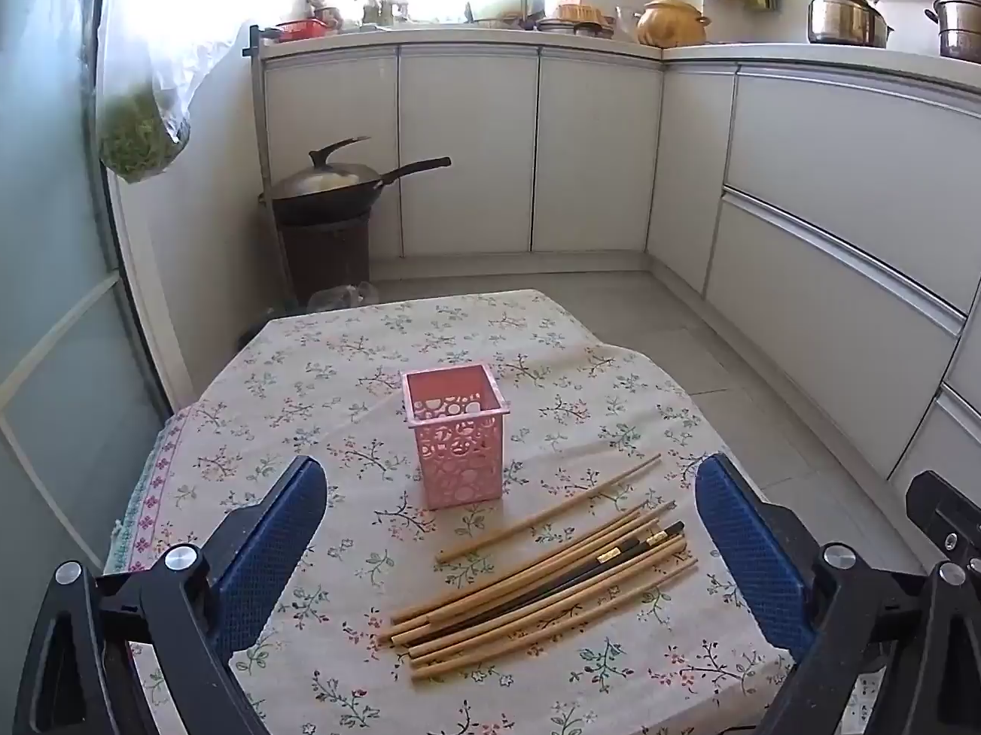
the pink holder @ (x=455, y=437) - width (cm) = 7.0
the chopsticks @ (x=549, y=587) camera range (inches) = 12.3
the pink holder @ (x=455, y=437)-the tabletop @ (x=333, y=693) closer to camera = tabletop
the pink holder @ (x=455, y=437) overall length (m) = 0.122
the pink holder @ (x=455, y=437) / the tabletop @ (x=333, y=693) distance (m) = 0.218
